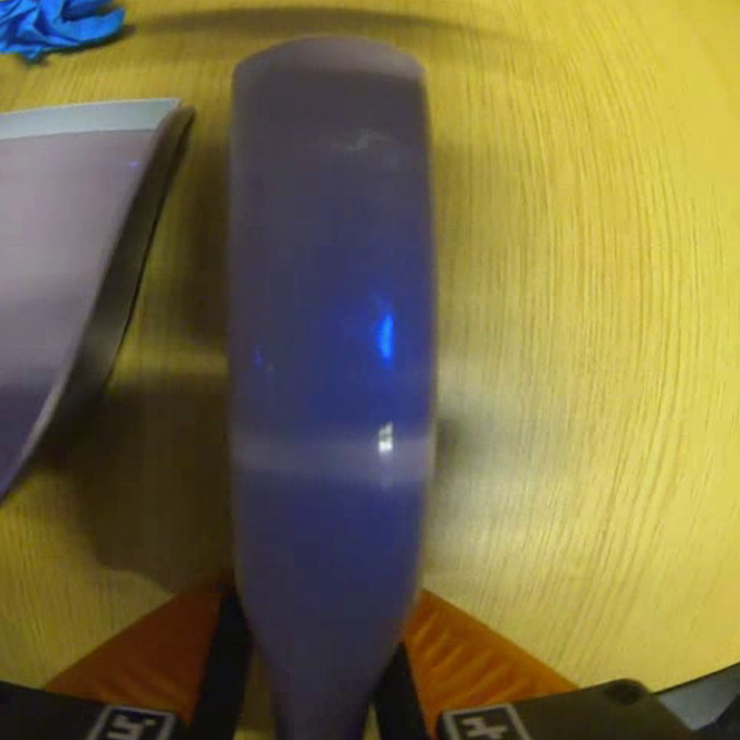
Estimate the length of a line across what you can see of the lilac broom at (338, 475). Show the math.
Real size ≈ 3.6 cm
Opposite edges: (232, 475), (431, 475)
Size in pixels = 431 − 232 = 199 px
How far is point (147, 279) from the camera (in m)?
0.124
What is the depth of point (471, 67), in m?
0.113
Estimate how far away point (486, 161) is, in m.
0.117
